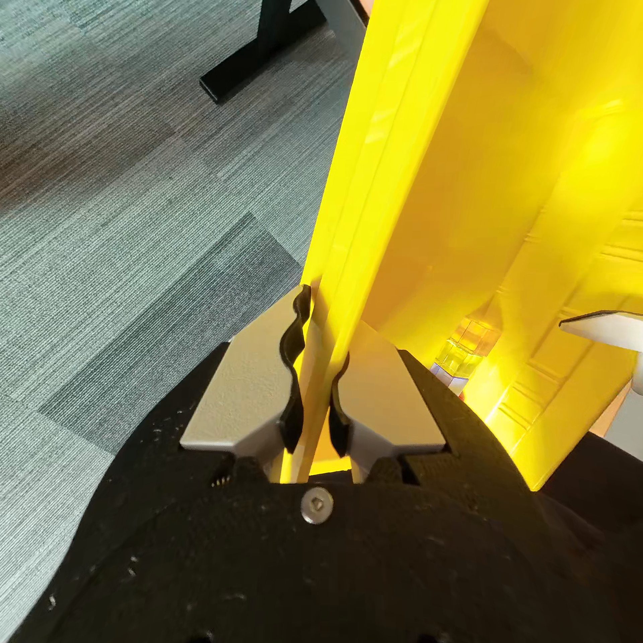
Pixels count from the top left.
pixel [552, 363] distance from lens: 205 millimeters
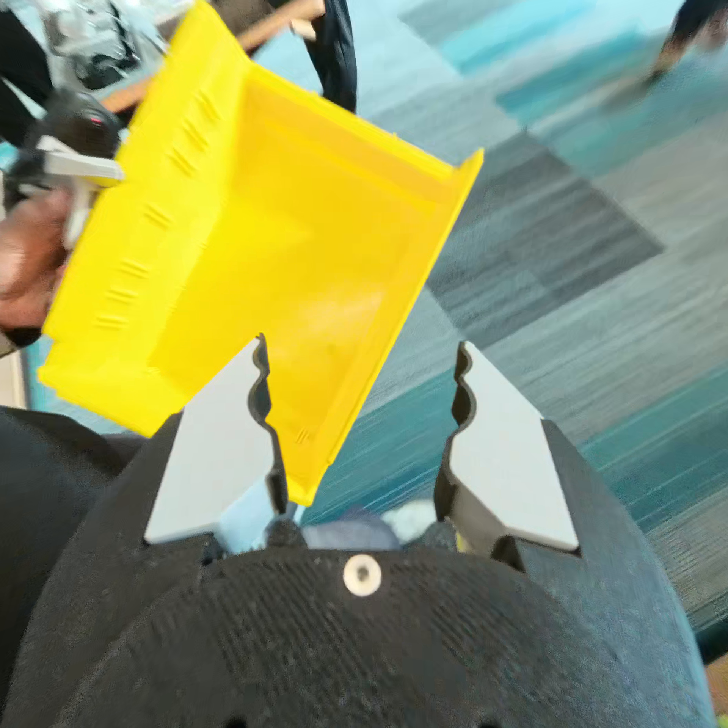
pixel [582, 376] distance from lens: 1150 millimeters
